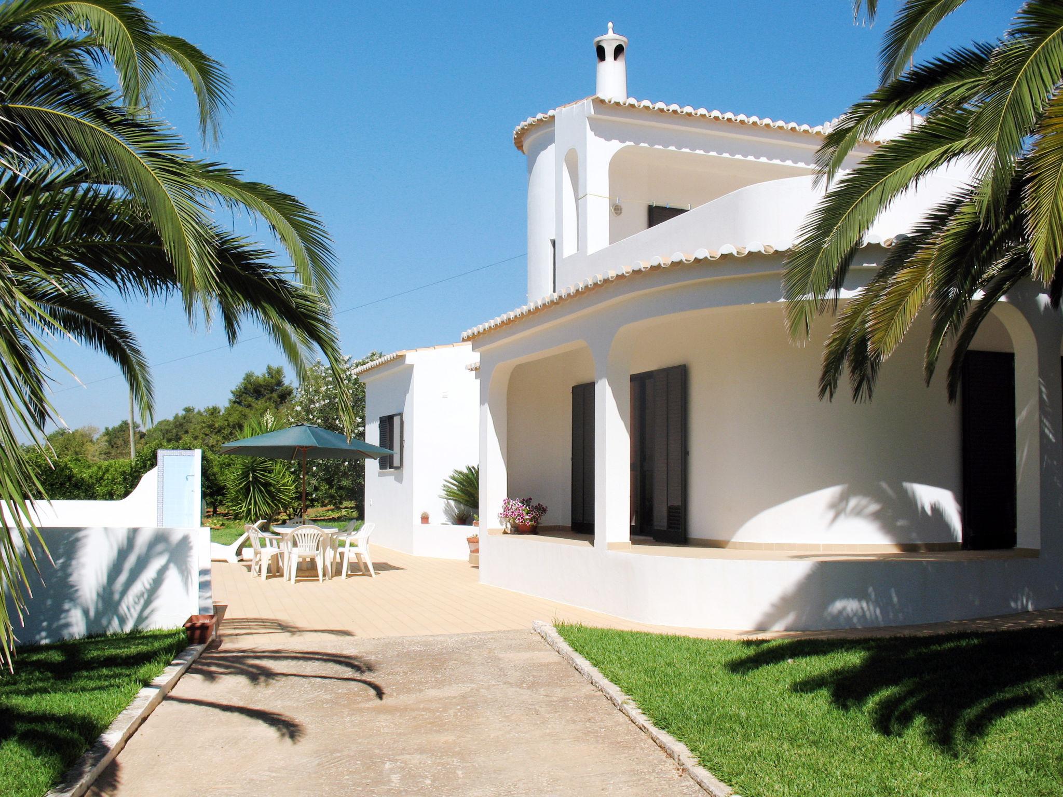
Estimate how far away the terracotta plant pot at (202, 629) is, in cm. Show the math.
Endpoints: (183, 627), (215, 627)
Real size ≈ 29.8 cm
Size in pixels = 215 - 183 = 32 px
Focal length ≈ 940 px
Depth = focal length * real size / size in pixels = 940 * 29.8 / 32 = 875.4 cm
